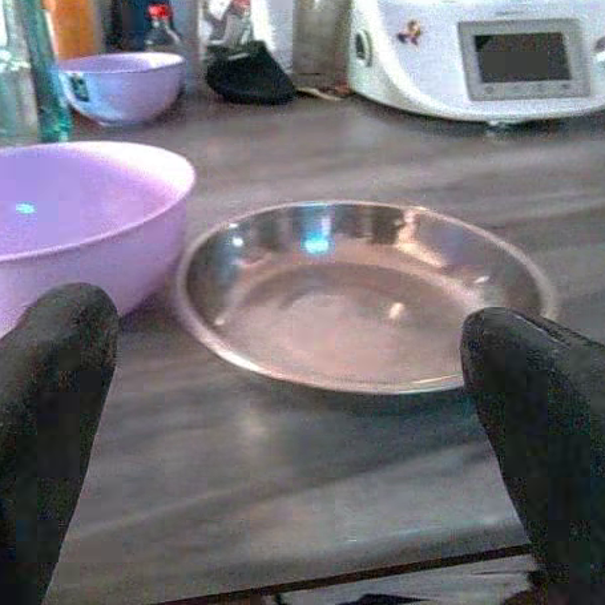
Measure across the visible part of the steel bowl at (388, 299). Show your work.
Physical size ~ 15.1 cm
Edge pixels: (177, 282), (555, 313)
Size in the image = sqrt((555 - 177)**2 + (313 - 282)**2) = 379 px
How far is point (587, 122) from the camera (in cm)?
54.5
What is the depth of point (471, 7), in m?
0.523
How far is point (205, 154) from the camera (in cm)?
49.4
